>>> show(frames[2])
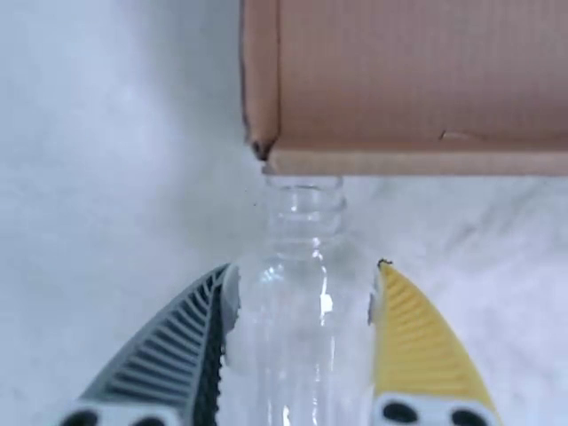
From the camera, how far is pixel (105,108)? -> ~12.9 cm
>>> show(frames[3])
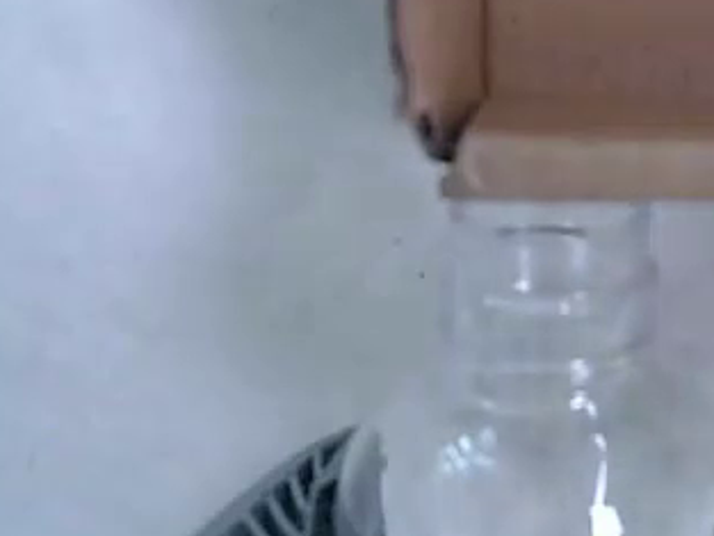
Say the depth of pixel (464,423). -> ~13.0 cm
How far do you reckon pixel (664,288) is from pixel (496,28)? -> ~3.9 cm
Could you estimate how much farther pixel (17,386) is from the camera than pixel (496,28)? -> ~2.0 cm
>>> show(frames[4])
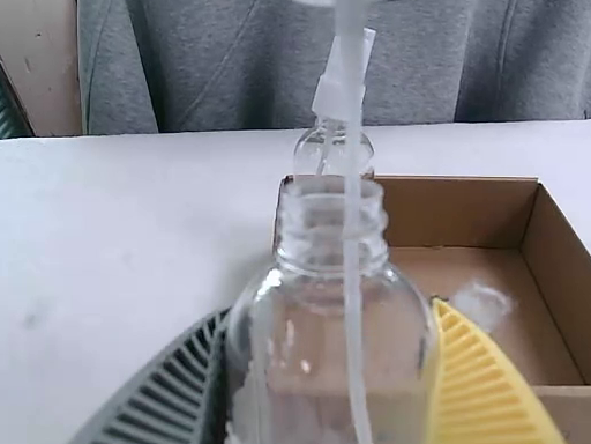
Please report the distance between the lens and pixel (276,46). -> ~46.0 cm
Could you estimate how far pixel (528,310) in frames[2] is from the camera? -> ~13.8 cm
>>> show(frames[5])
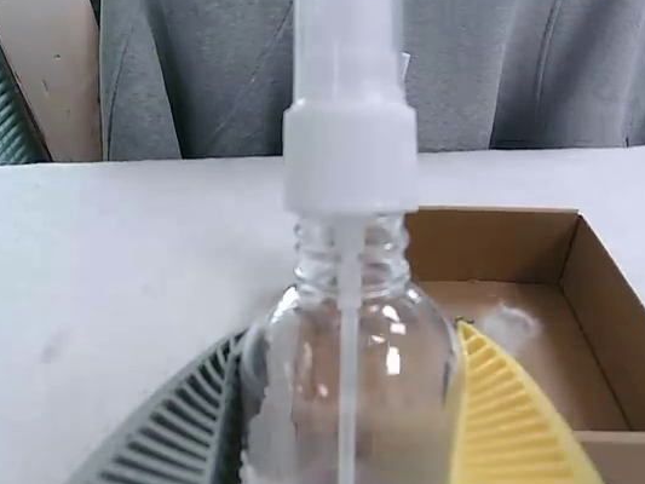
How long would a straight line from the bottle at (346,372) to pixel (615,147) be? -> ~48.3 cm
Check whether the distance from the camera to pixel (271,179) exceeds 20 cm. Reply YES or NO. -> YES
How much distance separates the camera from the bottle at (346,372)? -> ~9.5 cm
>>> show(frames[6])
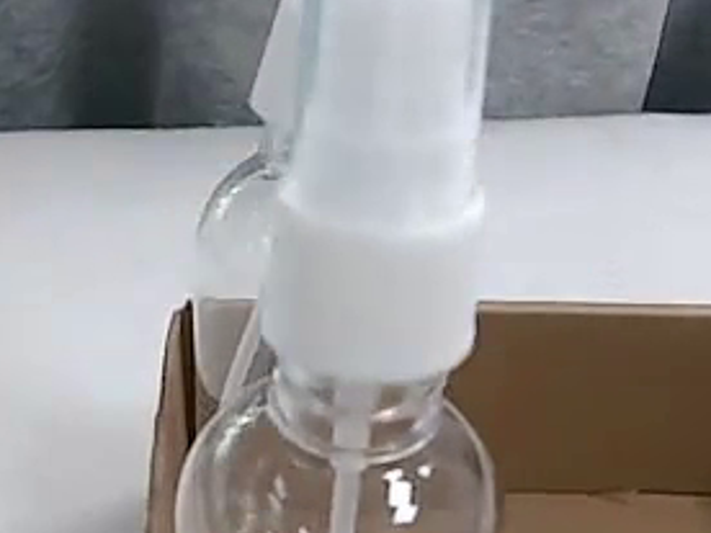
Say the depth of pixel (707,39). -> ~45.5 cm
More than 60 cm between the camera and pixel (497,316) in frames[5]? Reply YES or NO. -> NO
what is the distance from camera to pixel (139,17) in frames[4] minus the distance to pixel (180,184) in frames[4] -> ~7.6 cm
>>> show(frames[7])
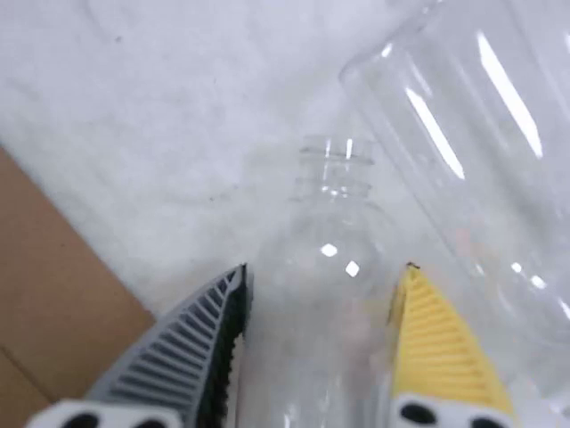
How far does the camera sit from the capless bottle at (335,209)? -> ~13.9 cm
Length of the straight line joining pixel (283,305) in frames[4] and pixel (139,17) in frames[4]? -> ~44.2 cm
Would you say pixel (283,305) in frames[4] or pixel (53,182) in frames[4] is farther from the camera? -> pixel (53,182) in frames[4]
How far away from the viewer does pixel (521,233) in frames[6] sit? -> ~35.3 cm
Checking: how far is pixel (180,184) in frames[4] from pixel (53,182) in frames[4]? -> ~9.5 cm
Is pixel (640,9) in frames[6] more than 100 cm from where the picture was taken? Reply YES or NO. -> NO
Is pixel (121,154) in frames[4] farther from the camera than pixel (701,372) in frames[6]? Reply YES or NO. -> YES
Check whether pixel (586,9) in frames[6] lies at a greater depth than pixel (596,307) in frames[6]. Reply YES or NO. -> YES
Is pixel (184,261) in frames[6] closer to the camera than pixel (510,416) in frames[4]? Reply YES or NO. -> NO
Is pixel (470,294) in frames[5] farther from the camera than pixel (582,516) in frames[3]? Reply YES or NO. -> YES
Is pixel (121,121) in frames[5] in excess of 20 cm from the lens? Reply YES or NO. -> YES
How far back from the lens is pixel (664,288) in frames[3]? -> ~12.9 cm
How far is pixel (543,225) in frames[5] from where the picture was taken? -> ~30.9 cm
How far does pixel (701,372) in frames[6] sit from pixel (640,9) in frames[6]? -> ~19.0 cm
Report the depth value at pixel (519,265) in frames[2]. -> ~13.6 cm
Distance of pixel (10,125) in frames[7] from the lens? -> ~14.2 cm
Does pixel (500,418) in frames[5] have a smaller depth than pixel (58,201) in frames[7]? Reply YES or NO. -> YES
